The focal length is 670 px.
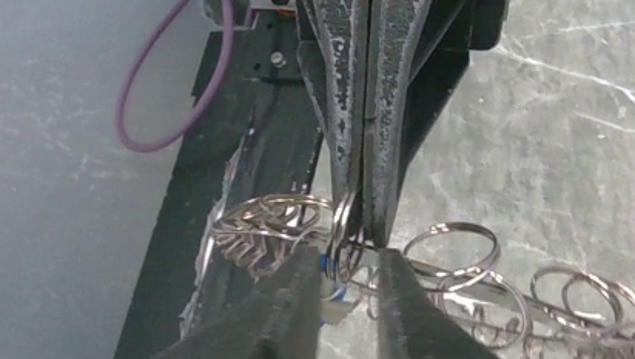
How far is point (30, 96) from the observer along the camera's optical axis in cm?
64.7

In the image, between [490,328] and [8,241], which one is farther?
[8,241]

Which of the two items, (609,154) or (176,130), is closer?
(609,154)

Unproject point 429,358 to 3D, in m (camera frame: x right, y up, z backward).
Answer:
(0.014, -0.022, -0.083)

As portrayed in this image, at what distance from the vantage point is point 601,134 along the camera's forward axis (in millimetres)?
447

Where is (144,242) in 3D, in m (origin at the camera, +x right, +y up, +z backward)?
(-0.134, -0.049, -0.535)

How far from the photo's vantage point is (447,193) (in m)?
0.469

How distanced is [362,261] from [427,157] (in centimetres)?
34.3

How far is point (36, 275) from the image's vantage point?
559mm

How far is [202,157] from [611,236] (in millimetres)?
314

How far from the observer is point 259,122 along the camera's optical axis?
54.5cm

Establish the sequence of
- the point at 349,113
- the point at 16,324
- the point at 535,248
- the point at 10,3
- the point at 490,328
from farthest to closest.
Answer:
the point at 10,3
the point at 16,324
the point at 535,248
the point at 490,328
the point at 349,113

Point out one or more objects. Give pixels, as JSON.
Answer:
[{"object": "ring", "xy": [338, 233]}]

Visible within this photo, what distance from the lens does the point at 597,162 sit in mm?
440

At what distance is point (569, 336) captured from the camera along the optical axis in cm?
40.3

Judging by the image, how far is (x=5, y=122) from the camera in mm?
644

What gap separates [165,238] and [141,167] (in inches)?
2.86

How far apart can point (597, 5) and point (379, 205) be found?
41.7cm
